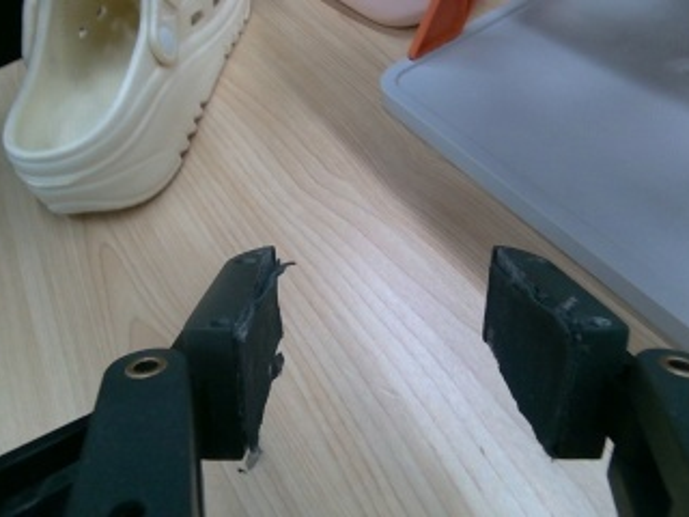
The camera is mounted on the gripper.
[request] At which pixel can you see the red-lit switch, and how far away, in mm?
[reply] No red-lit switch in view, so I can't say.
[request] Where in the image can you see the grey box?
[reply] (647, 162)
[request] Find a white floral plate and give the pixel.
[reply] I'd need a view that shows the white floral plate, and this one doesn't.
